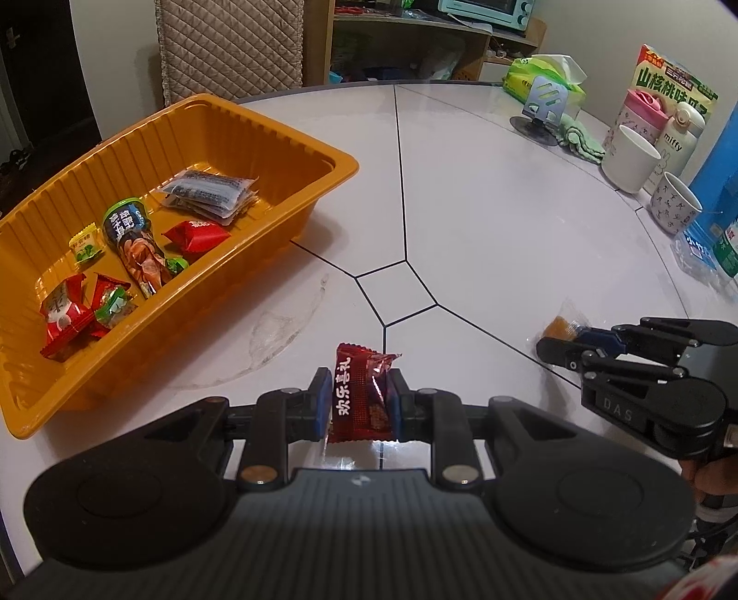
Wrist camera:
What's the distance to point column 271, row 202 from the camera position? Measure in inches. 11.1
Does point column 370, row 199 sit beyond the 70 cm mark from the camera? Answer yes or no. no
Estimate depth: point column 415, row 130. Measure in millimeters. 402
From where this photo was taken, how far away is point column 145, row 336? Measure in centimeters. 16.7
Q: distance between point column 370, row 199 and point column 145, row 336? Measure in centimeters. 22.2
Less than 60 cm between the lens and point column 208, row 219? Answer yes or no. yes
